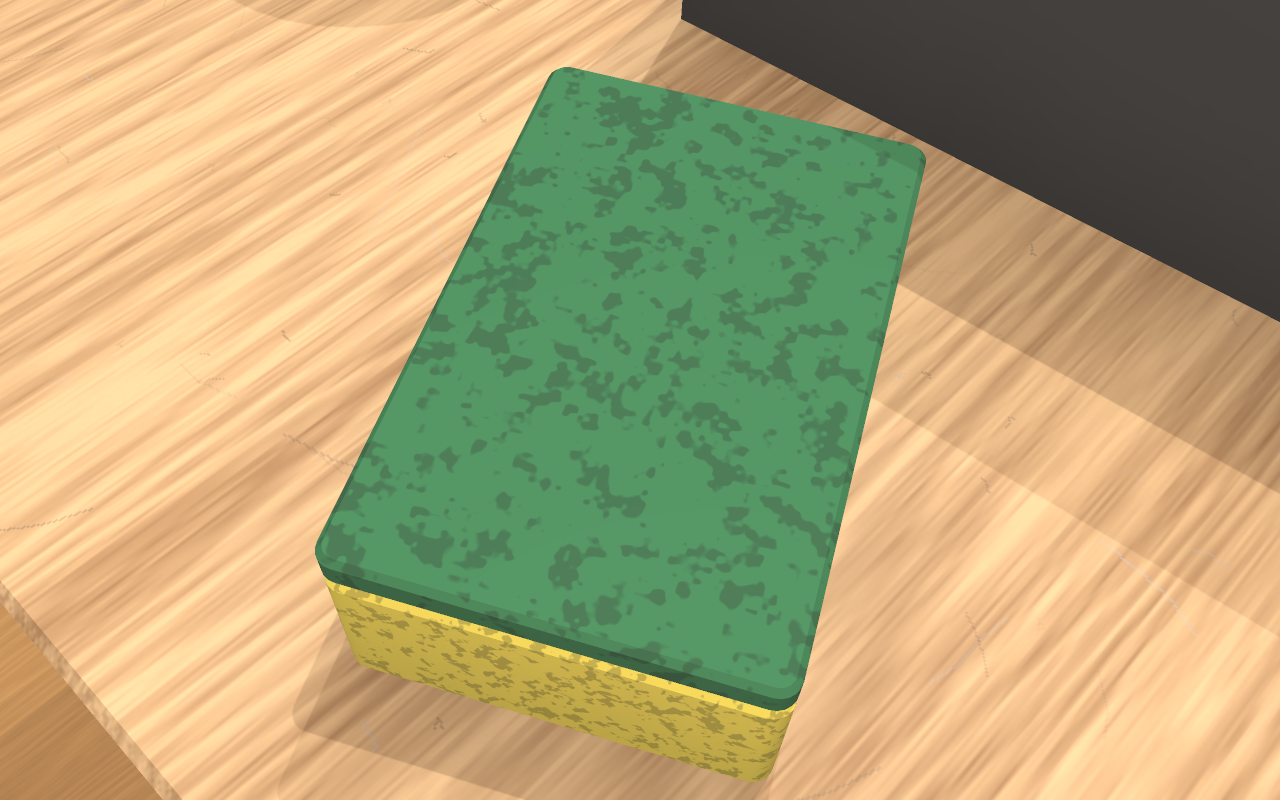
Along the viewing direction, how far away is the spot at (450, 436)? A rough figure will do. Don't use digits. Seventeen centimetres
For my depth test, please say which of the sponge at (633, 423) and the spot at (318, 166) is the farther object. The spot at (318, 166)
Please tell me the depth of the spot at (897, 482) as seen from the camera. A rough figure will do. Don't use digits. Twenty-one centimetres
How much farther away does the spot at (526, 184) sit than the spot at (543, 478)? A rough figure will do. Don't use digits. Three centimetres
